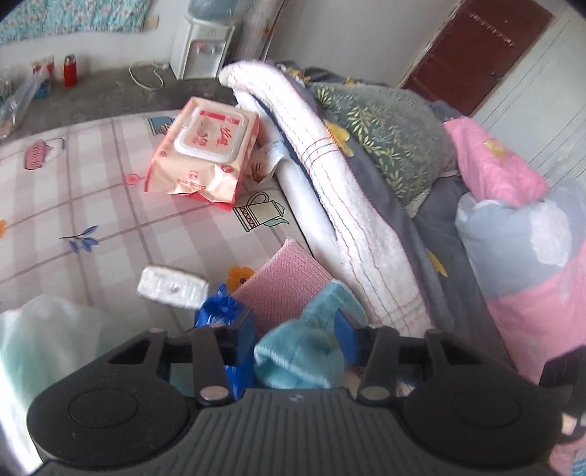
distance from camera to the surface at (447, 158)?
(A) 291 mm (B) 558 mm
B
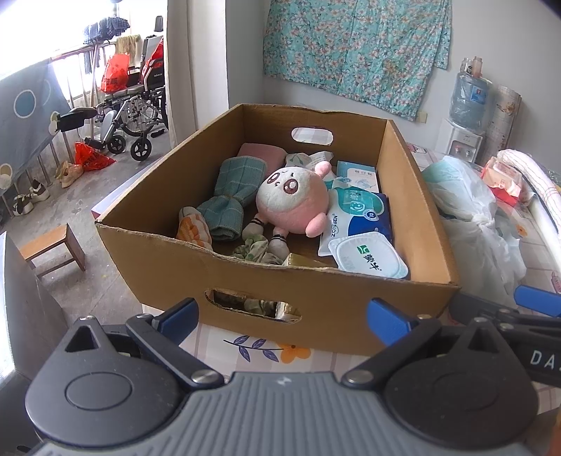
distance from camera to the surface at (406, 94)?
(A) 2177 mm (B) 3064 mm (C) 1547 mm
C
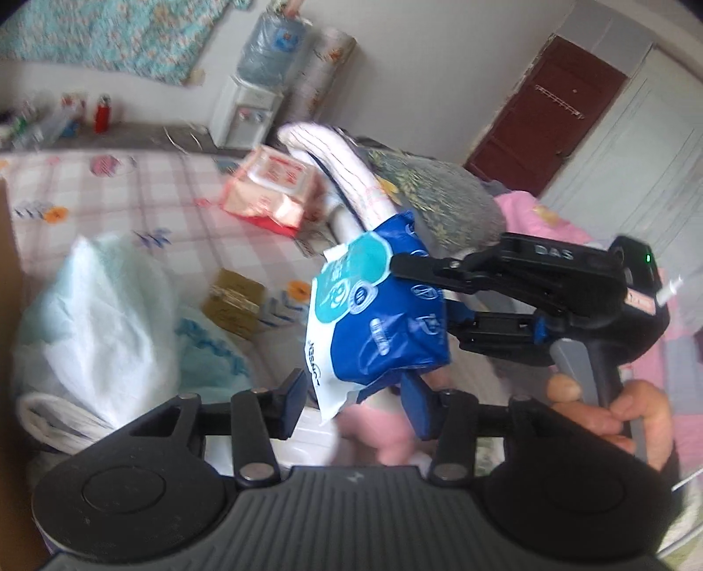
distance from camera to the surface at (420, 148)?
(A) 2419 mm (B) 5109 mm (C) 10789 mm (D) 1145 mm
A
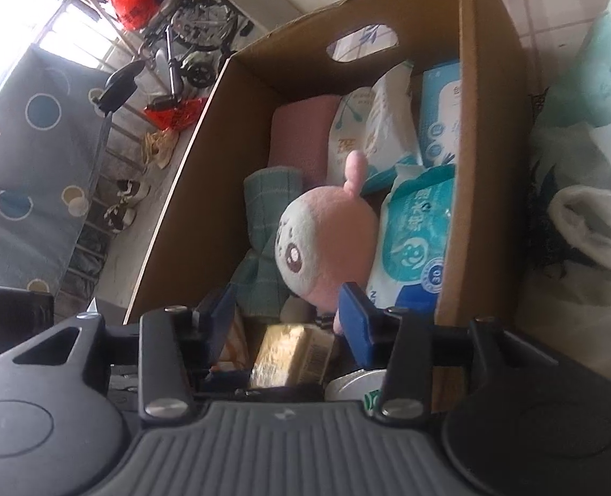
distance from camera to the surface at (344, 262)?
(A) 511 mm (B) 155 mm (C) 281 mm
C
